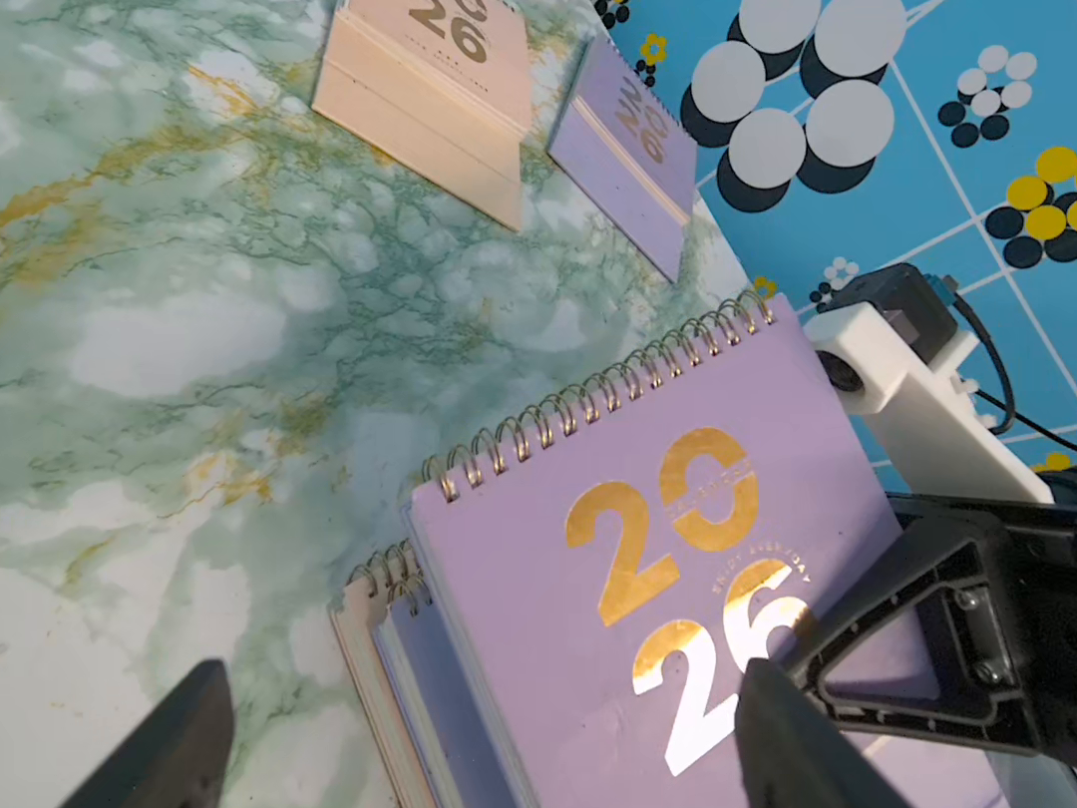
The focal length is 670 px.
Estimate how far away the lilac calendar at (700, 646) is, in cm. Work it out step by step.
True size ≈ 12.2 cm
Edges: (492, 732), (844, 588)
Size in pixels = √((844 - 492)² + (732 - 588)²) = 380 px
Depth = focal length · true size / size in pixels = 670 · 12.2 / 380 = 21.5 cm
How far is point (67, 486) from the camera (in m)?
0.22
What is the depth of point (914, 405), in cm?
23.1
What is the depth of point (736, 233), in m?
0.77
